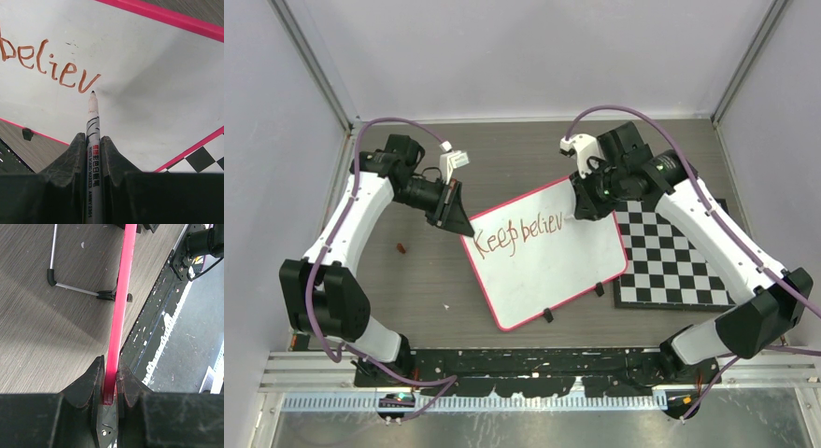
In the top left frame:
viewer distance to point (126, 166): 8.7 centimetres
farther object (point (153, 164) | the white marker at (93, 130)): Point (153, 164)
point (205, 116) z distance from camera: 18.2 centimetres
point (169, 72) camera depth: 15.2 centimetres
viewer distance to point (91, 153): 11.4 centimetres
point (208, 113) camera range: 17.7 centimetres
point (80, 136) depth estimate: 13.5 centimetres
